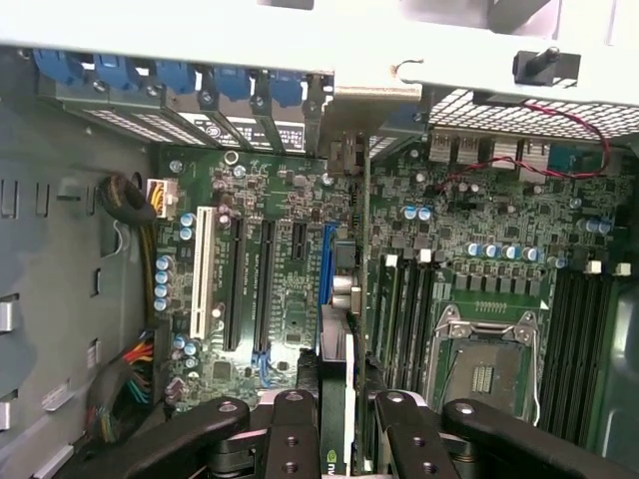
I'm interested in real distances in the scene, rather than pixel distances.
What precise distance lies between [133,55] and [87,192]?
105mm

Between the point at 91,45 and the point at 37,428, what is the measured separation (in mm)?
157

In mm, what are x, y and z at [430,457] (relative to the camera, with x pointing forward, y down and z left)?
(78, 43, -22)

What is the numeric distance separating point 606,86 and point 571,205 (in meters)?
0.18

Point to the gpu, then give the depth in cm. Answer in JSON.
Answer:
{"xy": [336, 400], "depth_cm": 12.5}

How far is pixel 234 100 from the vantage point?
0.14 m

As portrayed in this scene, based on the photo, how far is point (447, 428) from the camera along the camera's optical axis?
97mm

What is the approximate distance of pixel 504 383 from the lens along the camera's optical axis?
275 mm

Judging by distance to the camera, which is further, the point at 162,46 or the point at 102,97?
the point at 102,97

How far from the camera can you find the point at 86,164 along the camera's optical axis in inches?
7.32

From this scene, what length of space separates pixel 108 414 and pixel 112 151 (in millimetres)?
138

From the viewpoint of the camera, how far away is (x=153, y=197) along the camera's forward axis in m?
0.23

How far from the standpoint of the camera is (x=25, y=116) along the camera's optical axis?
5.65 inches

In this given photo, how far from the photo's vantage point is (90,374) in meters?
0.21

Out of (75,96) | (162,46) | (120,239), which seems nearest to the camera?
(162,46)

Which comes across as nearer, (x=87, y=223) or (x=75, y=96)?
(x=75, y=96)

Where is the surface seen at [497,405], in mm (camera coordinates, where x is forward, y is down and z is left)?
(276, 115, -127)

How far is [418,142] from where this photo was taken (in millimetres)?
250

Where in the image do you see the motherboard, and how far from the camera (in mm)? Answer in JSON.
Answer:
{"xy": [280, 270], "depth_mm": 265}
